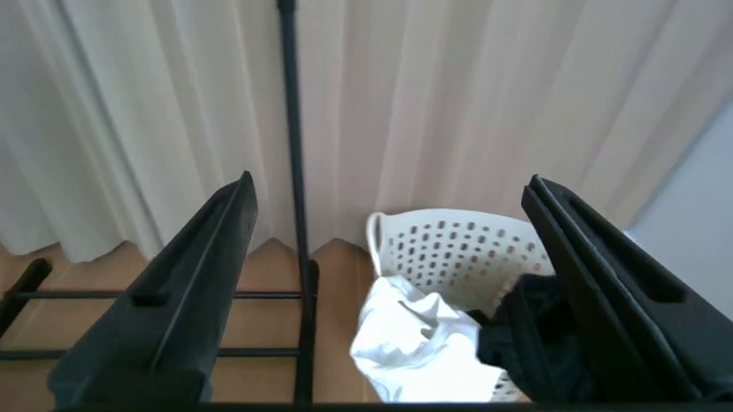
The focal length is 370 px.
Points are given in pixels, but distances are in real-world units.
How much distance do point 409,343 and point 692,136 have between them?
3.013 ft

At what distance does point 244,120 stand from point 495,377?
2.456 ft

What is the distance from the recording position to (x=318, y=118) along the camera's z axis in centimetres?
88.9

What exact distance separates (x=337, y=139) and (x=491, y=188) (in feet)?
1.502

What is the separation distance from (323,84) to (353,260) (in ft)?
1.808

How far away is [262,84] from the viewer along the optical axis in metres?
0.838

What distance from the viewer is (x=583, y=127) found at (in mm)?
918

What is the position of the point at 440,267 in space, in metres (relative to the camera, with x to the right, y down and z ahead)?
(0.192, 0.153, 0.961)

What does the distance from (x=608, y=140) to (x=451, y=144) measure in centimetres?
40.4

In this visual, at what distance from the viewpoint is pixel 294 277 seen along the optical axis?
109.7 centimetres

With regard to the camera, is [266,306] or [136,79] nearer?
[136,79]

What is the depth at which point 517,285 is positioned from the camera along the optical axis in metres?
0.641

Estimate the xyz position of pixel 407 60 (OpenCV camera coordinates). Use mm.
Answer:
(87, -312, 783)

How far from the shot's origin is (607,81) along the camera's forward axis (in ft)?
2.733

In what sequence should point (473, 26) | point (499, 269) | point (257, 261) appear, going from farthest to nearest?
point (257, 261)
point (499, 269)
point (473, 26)

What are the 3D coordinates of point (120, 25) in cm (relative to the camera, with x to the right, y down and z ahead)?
(-47.6, -35.4, 71.2)

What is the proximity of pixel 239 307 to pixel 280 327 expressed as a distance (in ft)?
0.421

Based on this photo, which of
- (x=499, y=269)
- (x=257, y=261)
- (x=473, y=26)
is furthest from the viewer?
(x=257, y=261)

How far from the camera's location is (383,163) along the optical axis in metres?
0.951

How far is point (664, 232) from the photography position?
1.036 meters

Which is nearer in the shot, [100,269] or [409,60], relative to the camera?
[409,60]

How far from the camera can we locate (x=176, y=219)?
1026 mm
